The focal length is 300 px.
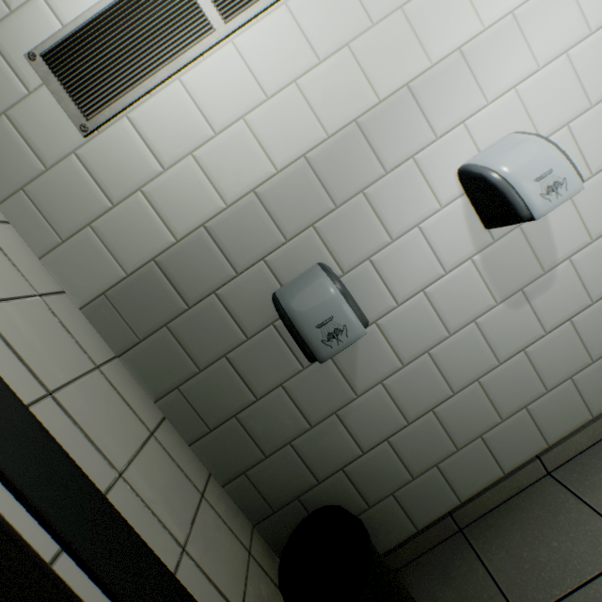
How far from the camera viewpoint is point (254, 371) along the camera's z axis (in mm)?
1326

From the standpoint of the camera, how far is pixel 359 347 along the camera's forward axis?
1.34m

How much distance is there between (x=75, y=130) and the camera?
3.84 ft

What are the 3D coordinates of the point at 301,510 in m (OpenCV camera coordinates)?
(0.00, 0.99, 1.42)

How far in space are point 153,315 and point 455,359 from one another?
1.35 m

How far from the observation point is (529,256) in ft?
4.36

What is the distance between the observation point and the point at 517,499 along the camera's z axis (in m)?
1.43

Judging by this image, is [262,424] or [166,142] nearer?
[166,142]

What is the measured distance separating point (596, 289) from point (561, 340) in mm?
274

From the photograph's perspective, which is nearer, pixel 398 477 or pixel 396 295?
pixel 396 295

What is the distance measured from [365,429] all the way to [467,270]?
0.85m

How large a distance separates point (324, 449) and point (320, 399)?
0.24 m

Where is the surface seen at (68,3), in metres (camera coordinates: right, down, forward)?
(-0.86, -1.10, 1.12)

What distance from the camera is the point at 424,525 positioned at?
4.81ft

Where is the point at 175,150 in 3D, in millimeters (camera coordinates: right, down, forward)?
(-499, -601, 1197)

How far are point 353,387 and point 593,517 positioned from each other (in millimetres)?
1069

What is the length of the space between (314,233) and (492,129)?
2.81ft

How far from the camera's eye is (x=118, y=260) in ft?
4.06

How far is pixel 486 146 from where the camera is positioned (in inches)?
49.6

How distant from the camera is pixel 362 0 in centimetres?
117

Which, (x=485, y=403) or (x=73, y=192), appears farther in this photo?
(x=485, y=403)
